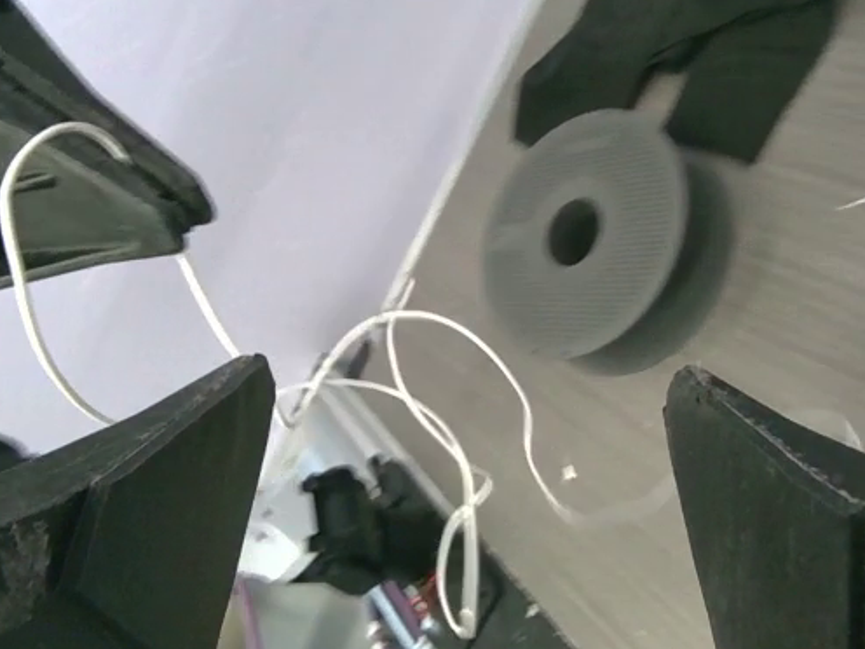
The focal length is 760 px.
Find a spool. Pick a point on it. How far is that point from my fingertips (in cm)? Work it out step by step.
Where the fingertips would meet: at (465, 375), depth ≈ 14.9 cm
Spool: at (611, 238), depth ≈ 55.1 cm
Forward = object depth − fingertip depth = 55.1 − 14.9 = 40.2 cm
Right of the fingertips ≈ 9.8 cm
Down from the fingertips ≈ -5.1 cm
Total distance = √(forward² + right² + down²) = √(40.2² + 9.8² + (-5.1)²) = 41.7 cm
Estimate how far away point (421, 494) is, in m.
0.726
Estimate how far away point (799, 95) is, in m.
0.547
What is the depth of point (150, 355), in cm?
81.6
